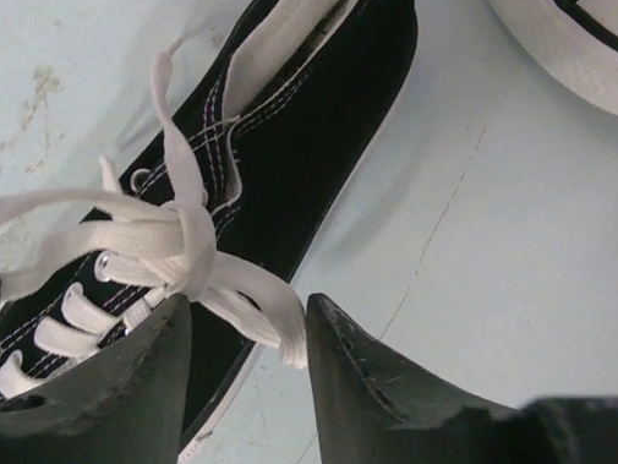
the spot at pixel [124, 332] camera depth (centimeters) = 16.0
Euclidean distance the spot at pixel [542, 50] to the spot at pixel [168, 452] (centimeters) = 18.4
estimated depth of the spot at pixel [11, 172] (centimeters) = 19.9
depth of the spot at pixel [31, 165] (centimeters) = 20.0
the spot at pixel [542, 50] depth value (centimeters) = 20.1
the spot at pixel [168, 452] vs the spot at pixel [171, 6] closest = spot at pixel [168, 452]
the spot at pixel [135, 333] distance to camera (centimeters) = 10.8
